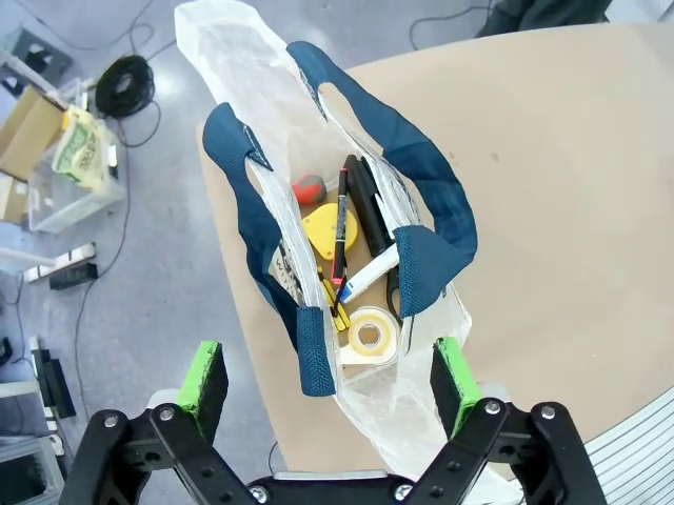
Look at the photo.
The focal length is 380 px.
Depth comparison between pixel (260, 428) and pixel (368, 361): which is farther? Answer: pixel (260, 428)
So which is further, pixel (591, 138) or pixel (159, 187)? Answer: pixel (159, 187)
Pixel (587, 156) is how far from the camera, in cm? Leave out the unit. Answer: 43.7
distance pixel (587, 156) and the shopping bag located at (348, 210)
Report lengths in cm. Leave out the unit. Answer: 34.3
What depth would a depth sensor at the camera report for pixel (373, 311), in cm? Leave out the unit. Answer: 43.3
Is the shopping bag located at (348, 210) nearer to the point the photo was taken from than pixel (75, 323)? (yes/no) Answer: Yes.
